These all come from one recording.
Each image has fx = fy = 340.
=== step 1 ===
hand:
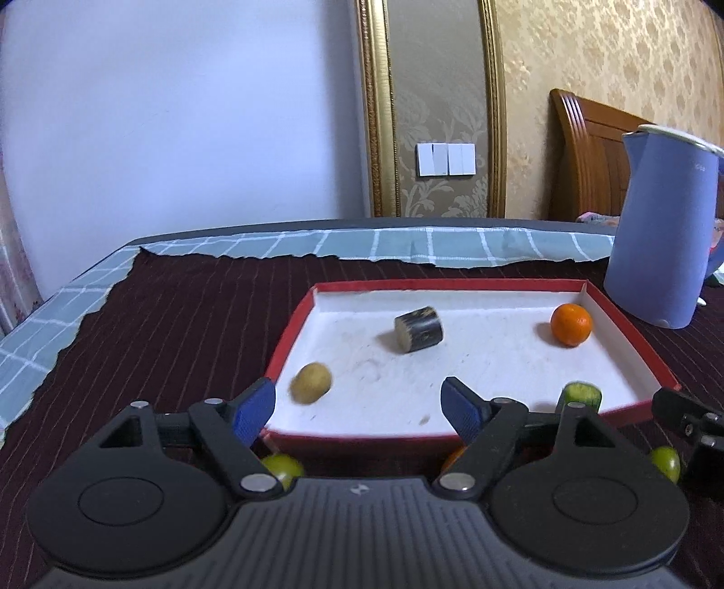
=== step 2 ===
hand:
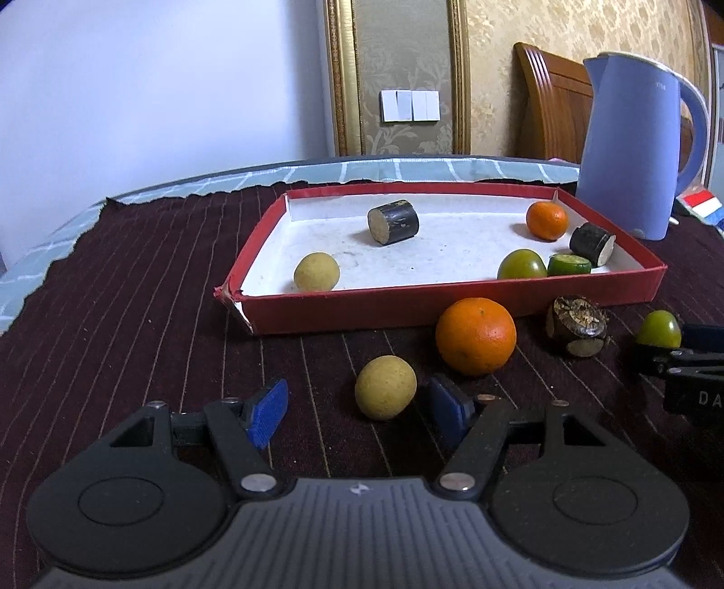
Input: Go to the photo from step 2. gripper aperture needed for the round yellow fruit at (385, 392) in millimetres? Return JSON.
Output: {"answer_mm": 30}
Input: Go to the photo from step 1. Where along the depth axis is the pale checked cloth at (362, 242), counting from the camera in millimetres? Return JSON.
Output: {"answer_mm": 545}
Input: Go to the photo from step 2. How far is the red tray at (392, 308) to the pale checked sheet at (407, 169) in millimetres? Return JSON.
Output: {"answer_mm": 400}
